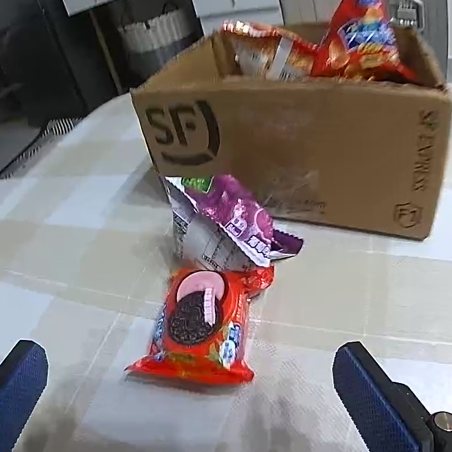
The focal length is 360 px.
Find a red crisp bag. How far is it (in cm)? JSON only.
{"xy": [197, 342], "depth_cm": 19.0}
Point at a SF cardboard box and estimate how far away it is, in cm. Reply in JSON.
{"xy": [326, 150], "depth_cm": 21.0}
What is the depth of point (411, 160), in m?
0.185
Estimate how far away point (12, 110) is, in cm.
241.4
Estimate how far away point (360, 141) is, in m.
0.194
